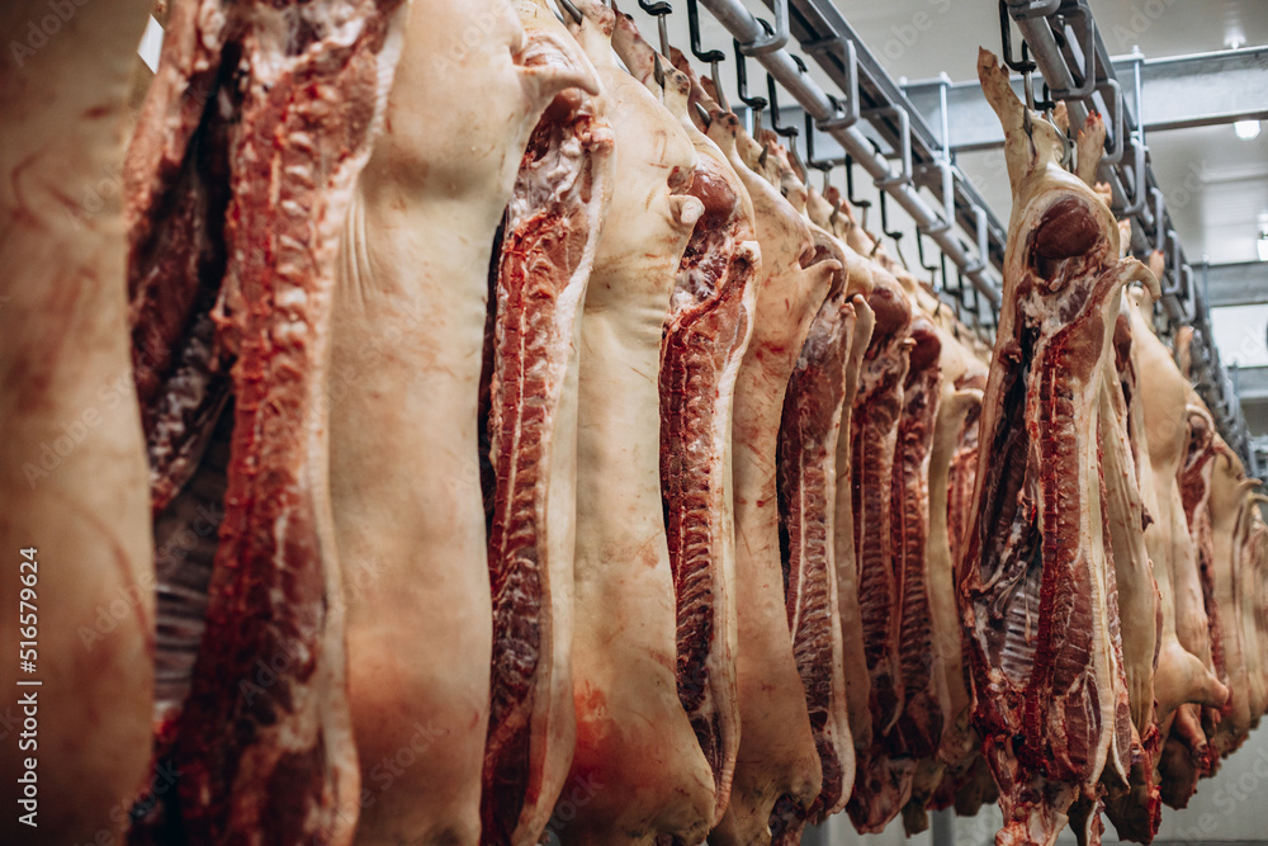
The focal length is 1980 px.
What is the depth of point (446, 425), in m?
3.077
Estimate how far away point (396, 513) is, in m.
3.010
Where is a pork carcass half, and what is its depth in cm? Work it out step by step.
Location: (701, 423)
Edge pixels: (689, 74), (714, 822)
Size in the image = sqrt((714 - 689)^2 + (822 - 74)^2) = 748 px
True size: about 147.0 cm
Distance from the camera = focal length * true size / size in the image = 1980 * 147.0 / 748 = 389.1 cm
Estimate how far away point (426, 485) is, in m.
3.033
